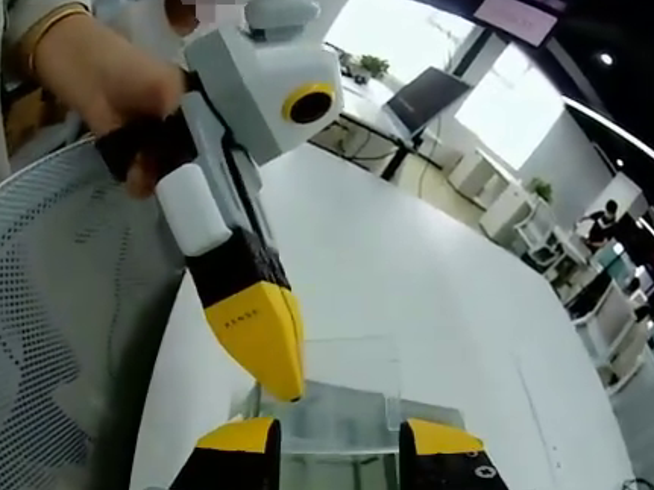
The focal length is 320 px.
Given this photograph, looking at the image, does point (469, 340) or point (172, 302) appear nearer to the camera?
point (172, 302)

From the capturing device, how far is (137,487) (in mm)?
148

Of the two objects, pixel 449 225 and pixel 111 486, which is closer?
pixel 111 486

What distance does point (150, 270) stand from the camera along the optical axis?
26.7cm

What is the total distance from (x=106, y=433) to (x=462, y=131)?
5432mm

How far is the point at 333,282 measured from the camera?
1.393 feet

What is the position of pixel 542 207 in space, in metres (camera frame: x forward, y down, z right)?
(3.066, -0.500, 2.448)

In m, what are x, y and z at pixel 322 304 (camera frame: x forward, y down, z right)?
(0.386, 0.072, -0.006)

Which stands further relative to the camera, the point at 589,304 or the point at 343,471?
the point at 589,304

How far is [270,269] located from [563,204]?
6687mm

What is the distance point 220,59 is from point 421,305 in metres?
0.45

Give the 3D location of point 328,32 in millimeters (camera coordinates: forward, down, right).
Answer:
(3970, -3138, -14)

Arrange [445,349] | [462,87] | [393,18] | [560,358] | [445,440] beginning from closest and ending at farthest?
1. [445,440]
2. [445,349]
3. [560,358]
4. [462,87]
5. [393,18]

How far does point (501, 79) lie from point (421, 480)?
5666 millimetres

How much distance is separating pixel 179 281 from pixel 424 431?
298 millimetres

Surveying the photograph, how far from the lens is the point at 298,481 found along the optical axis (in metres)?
0.21

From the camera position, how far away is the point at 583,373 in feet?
2.17

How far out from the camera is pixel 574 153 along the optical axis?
447.7 centimetres

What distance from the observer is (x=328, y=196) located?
605 millimetres

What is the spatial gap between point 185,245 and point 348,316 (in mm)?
308

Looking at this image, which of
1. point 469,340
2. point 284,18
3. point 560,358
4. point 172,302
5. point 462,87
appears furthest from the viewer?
point 462,87

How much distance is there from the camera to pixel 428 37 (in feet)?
12.73

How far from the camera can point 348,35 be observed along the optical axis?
3.99 m
